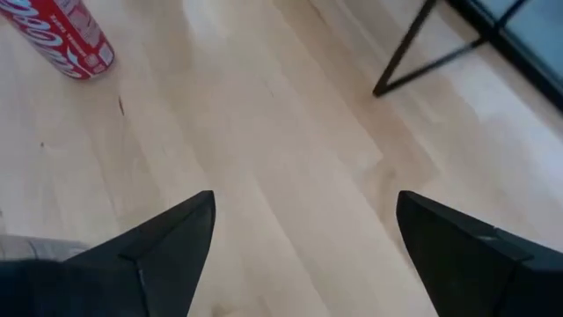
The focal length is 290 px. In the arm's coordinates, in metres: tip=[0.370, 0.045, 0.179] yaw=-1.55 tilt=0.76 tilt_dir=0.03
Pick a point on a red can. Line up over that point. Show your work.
Red can: pixel (55, 23)
Going straight down, the gripper lands at: (291, 251)
Gap right in the picture ≈ -0.221 m
Gap up in the picture ≈ 0.194 m
Picture right, in the arm's axes = (cos(yaw), sin(yaw)) = (cos(-1.55), sin(-1.55)) = (0.021, -1.000)
Picture up, in the arm's axes = (-sin(yaw), cos(yaw)) = (1.000, 0.021)
Move = gap right × picture right + gap up × picture up = -0.221 × (0.021, -1.000) + 0.194 × (1.000, 0.021) = (0.189, 0.225) m
Target = tip + move = (0.370, 0.045) + (0.189, 0.225) = (0.559, 0.270) m
Length of the move = √(0.189² + 0.225²) = 0.294 m
Lined up to begin with (within 0.02 m)? 0.294 ≥ 0.02, so no
